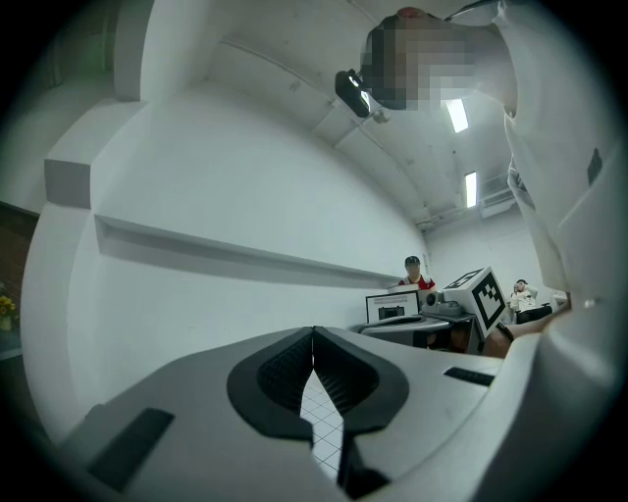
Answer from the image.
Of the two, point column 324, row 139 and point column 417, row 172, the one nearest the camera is point column 324, row 139.
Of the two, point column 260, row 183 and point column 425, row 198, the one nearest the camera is point column 260, row 183.
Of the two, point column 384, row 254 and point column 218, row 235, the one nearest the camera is point column 218, row 235.
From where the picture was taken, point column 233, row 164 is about 3 feet away.
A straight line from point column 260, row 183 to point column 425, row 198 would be 12 feet long.
